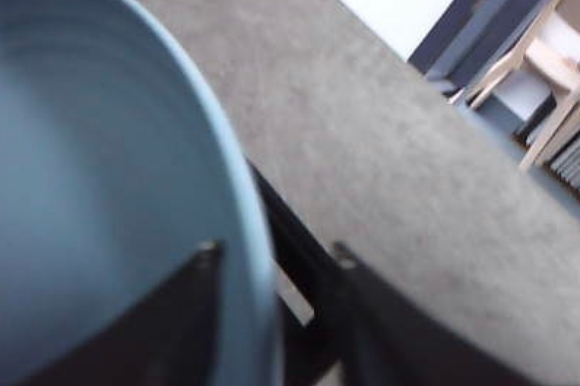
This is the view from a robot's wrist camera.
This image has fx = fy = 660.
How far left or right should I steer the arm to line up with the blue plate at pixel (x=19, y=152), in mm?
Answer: left: 73 millimeters
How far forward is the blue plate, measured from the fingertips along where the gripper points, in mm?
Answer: 60 millimeters
